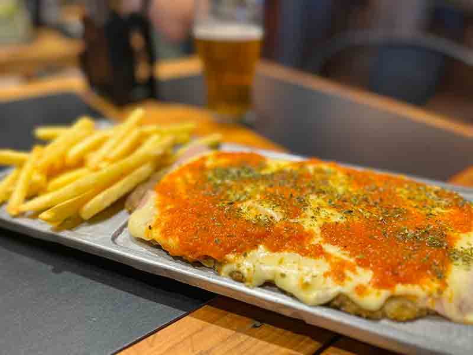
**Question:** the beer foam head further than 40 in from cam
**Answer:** No

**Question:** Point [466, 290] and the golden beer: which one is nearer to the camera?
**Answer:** Point [466, 290]

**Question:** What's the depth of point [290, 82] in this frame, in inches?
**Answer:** Approx. 34.1 in

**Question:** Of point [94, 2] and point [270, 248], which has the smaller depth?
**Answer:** Point [270, 248]

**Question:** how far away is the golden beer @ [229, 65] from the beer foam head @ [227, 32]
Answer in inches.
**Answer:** Approx. 1.5 in

